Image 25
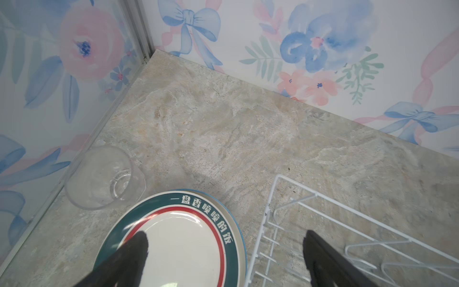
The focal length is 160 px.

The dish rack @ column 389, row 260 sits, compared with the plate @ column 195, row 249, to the right in the photo.
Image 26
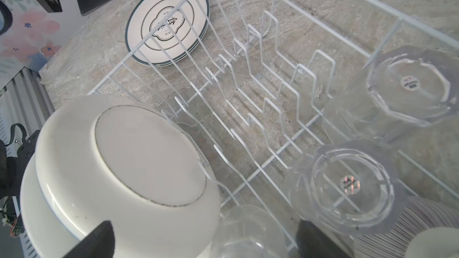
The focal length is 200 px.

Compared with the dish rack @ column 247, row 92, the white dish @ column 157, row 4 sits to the left in the photo.
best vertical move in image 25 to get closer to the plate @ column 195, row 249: down
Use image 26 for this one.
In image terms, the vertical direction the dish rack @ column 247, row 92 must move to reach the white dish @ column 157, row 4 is up.
